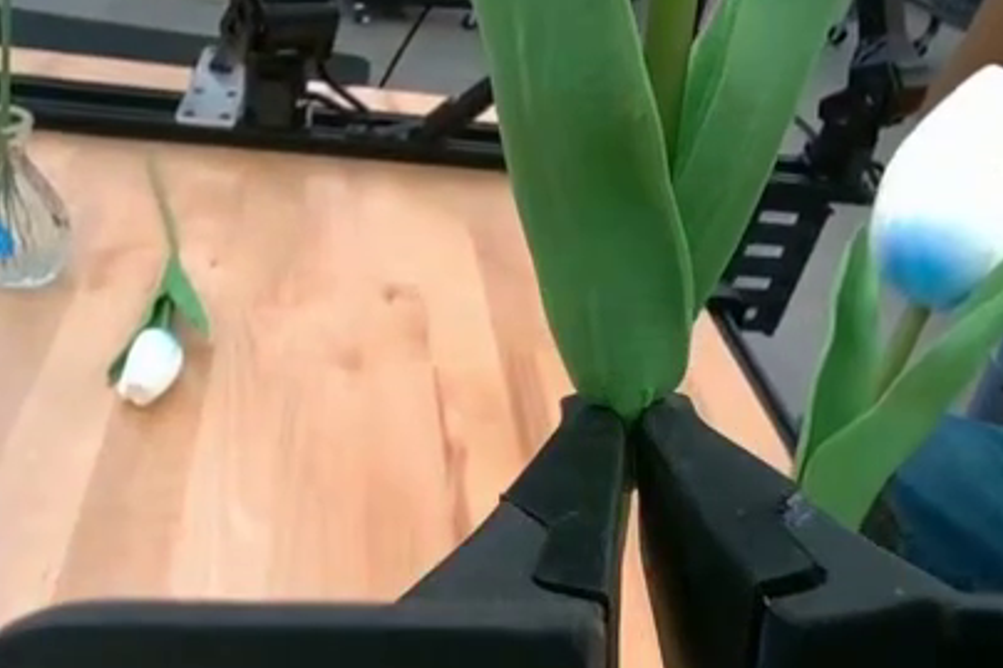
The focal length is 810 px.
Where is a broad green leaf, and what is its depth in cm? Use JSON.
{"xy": [564, 50], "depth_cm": 9.7}
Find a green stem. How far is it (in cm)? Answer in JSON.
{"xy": [679, 8], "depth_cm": 10.7}
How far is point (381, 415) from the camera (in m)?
0.504
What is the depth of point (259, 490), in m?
0.435
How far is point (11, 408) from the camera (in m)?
0.449
